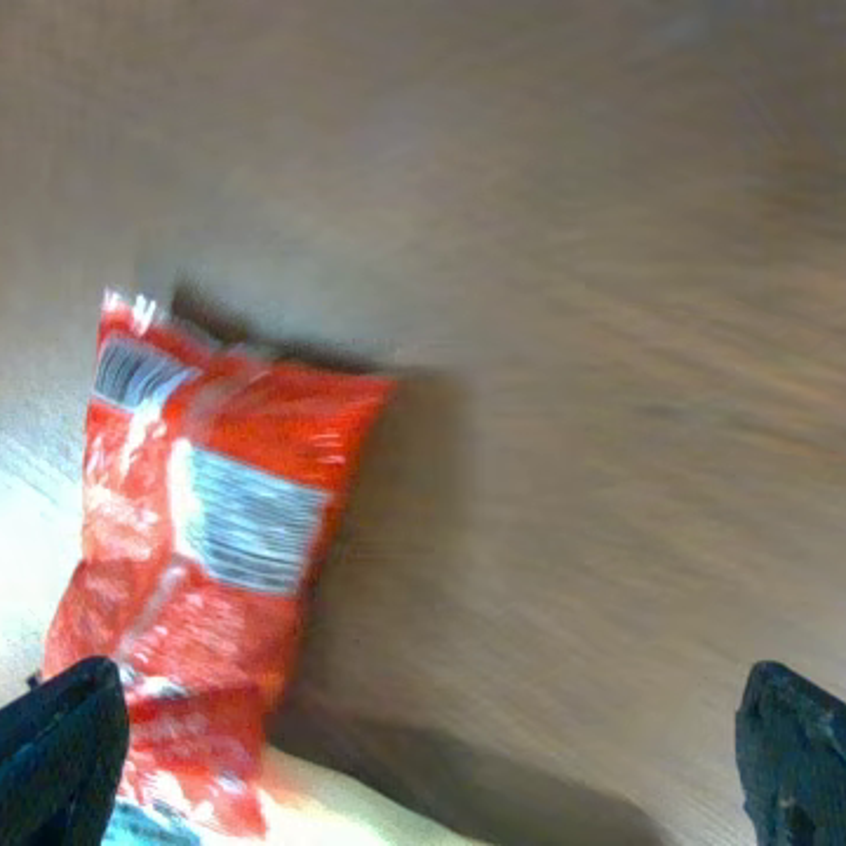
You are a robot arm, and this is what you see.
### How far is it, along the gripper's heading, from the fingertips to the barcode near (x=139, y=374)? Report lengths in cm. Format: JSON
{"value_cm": 14.3}

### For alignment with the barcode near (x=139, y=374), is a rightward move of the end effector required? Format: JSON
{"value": false}

